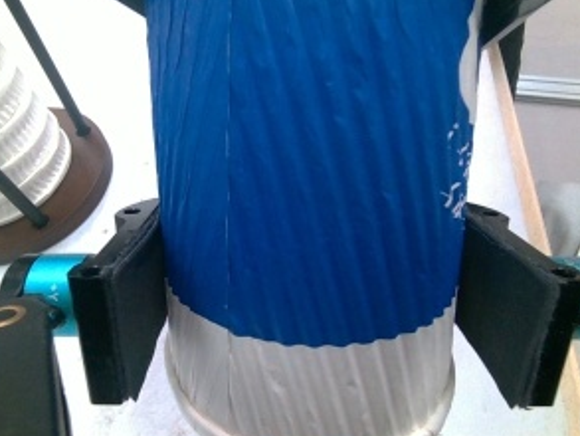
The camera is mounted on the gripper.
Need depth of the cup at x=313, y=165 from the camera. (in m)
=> approx. 0.064 m
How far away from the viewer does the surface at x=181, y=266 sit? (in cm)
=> approx. 7.9 cm
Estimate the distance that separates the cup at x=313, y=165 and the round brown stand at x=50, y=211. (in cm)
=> approx. 19.6 cm
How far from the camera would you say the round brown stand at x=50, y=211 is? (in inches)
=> approx. 8.4 in
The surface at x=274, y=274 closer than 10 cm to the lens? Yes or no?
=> yes
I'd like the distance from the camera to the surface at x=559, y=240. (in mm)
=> approx. 304 mm
